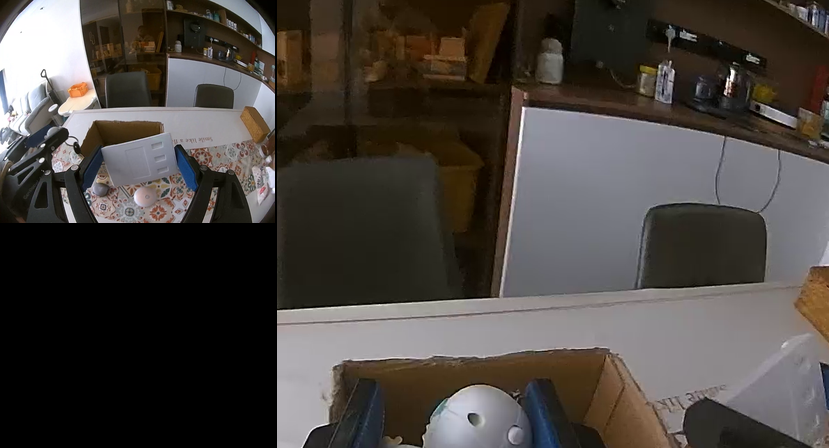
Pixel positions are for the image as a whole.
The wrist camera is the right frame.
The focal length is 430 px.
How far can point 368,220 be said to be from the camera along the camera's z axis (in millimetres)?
837

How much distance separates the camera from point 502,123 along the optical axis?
1145 millimetres

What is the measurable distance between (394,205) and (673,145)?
782 millimetres

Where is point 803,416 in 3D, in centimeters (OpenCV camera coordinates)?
(10.6, 7.0, 14.0)

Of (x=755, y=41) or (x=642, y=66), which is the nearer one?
(x=642, y=66)

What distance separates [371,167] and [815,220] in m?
1.654

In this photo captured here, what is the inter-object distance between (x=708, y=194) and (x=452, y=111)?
2.660 feet

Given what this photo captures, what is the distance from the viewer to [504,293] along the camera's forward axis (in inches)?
47.70

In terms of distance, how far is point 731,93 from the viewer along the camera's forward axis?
1434 millimetres

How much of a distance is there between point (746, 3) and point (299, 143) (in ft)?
5.676

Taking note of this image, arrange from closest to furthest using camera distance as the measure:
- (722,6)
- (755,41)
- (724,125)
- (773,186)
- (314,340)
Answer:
1. (314,340)
2. (724,125)
3. (773,186)
4. (722,6)
5. (755,41)

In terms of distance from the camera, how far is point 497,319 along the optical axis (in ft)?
2.020

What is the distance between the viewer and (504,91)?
108.6 cm

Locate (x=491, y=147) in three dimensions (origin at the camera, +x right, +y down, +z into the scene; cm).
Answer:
(-17.2, -22.0, 120.7)

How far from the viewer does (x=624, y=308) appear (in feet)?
2.306

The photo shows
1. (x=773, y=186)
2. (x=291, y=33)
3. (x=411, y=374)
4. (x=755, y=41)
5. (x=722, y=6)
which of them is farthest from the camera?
(x=755, y=41)

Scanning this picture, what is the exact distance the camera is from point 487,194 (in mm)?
1249

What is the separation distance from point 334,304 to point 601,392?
67.2 cm

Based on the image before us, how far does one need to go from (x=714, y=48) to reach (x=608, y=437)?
64.82 inches

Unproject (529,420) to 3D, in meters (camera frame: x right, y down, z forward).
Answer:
(-0.005, 0.050, 0.102)

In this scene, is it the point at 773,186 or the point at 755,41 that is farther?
the point at 755,41

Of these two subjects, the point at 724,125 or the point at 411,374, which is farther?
the point at 724,125

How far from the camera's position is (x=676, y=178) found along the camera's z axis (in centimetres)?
124.0
